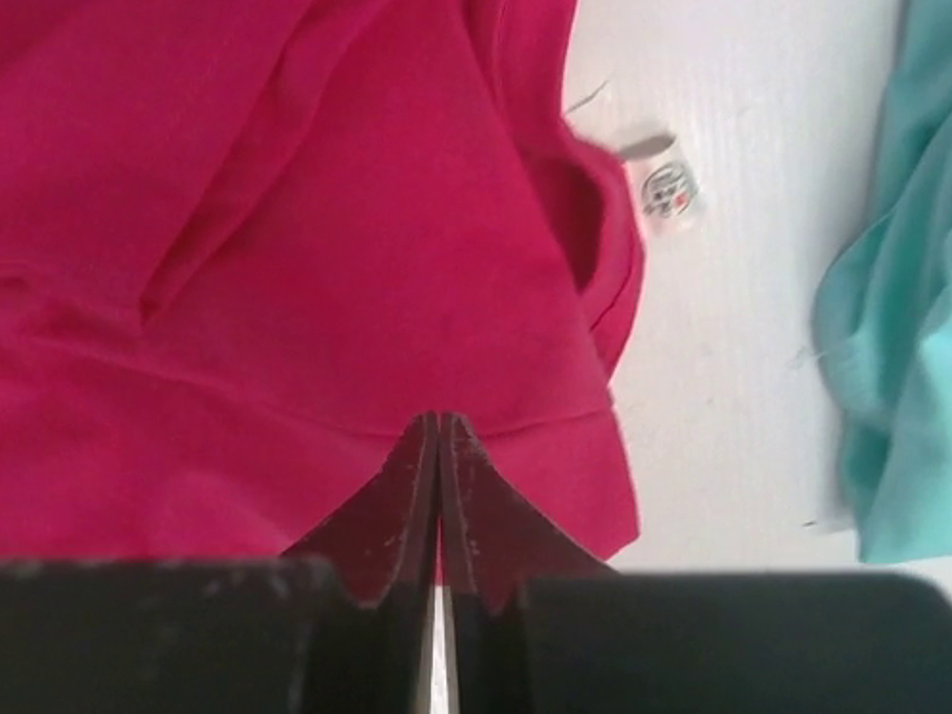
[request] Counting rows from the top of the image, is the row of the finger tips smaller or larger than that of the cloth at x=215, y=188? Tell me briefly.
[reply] The row number is larger for the finger tips.
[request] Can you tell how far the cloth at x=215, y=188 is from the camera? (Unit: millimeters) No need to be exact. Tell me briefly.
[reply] 188 millimetres from the camera.
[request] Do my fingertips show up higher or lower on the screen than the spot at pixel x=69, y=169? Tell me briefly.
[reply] The fingertips are lower in the frame.
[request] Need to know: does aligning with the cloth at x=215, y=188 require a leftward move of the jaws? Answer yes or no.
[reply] yes
